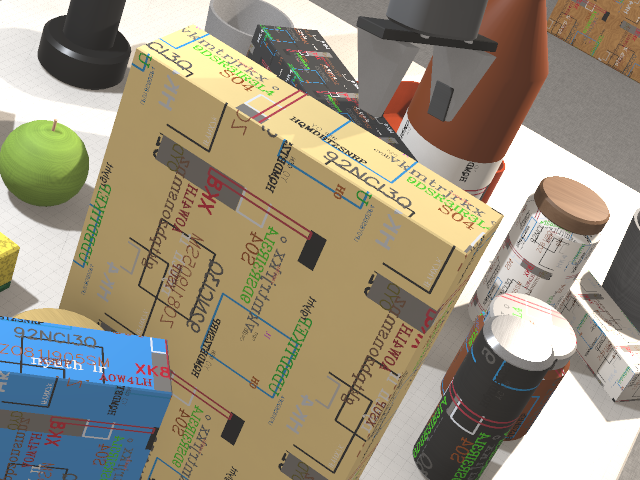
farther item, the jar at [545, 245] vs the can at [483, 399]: the jar
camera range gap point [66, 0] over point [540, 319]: 13 inches
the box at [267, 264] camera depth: 25 inches
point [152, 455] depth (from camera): 29 inches
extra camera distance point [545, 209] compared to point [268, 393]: 11 inches
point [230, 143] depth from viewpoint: 24 inches
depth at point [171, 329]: 27 inches
